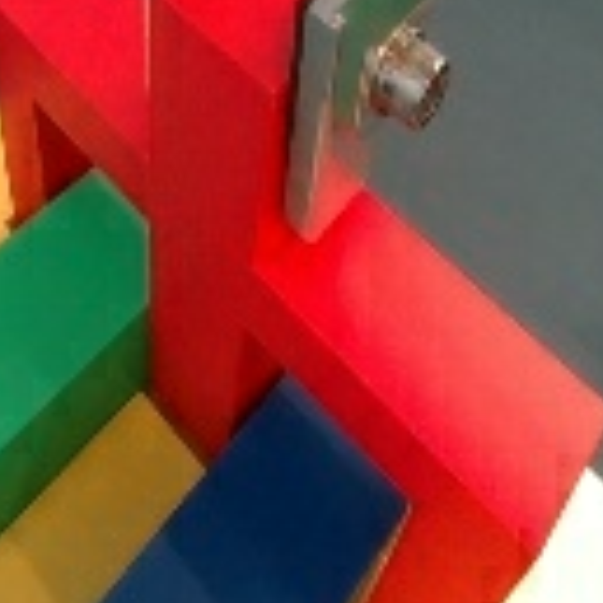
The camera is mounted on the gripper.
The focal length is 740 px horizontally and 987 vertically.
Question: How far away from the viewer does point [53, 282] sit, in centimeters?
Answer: Around 18.0cm.

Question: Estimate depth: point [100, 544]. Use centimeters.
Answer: 17.9cm, roughly.

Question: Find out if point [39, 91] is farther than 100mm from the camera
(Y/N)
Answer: Y

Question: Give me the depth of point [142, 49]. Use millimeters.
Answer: 170mm, roughly.

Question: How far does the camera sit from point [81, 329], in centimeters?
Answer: About 17.5cm.

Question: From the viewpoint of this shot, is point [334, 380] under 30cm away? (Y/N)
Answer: Y

